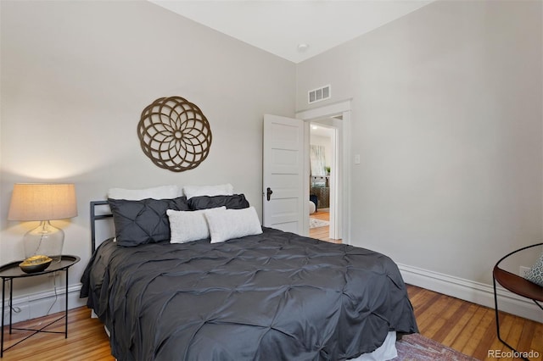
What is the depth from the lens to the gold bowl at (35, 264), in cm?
185.4
